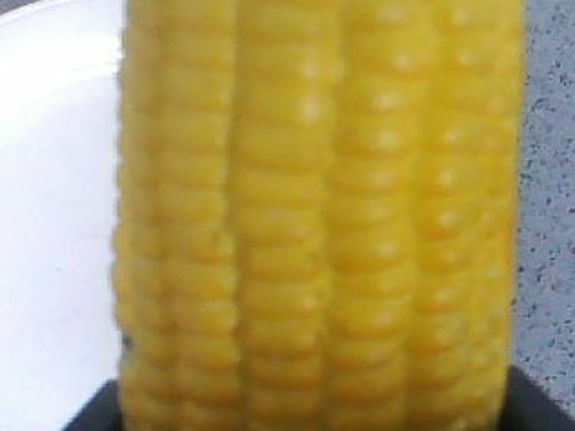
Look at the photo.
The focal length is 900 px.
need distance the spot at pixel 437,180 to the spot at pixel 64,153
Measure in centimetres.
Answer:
25.9
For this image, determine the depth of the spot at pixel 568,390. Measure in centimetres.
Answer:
30.2
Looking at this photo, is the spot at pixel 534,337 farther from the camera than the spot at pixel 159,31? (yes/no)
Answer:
yes
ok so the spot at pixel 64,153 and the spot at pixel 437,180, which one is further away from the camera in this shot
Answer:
spot at pixel 64,153
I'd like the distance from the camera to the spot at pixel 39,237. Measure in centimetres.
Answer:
31.9
